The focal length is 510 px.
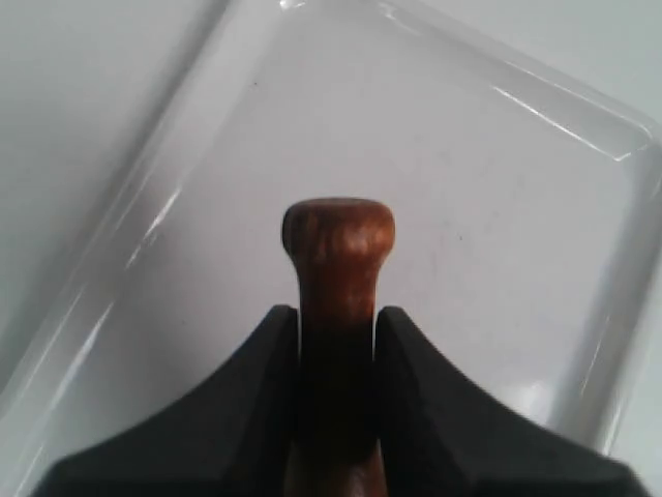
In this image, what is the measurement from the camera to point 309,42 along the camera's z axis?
214 mm

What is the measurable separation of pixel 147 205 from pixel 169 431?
0.476 feet

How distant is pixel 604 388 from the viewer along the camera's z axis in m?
0.201

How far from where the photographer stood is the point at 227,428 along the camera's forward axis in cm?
6.6

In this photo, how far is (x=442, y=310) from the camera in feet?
0.658

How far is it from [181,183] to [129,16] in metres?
0.074

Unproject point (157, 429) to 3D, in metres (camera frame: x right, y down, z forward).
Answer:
(-0.022, 0.026, 0.065)

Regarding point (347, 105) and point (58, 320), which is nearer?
point (58, 320)

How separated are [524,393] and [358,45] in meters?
0.156

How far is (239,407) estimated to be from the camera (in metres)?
0.072

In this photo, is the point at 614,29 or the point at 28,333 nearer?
the point at 28,333

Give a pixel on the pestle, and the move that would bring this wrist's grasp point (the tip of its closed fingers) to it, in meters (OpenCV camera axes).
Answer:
[338,255], offset (0.000, -0.028, -0.018)

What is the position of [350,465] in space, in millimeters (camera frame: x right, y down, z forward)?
(3, 40, 85)

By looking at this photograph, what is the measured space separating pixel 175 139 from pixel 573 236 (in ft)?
0.544

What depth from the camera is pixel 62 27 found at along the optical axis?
20.7 cm

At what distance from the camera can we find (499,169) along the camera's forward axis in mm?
212

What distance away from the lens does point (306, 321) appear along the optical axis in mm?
107
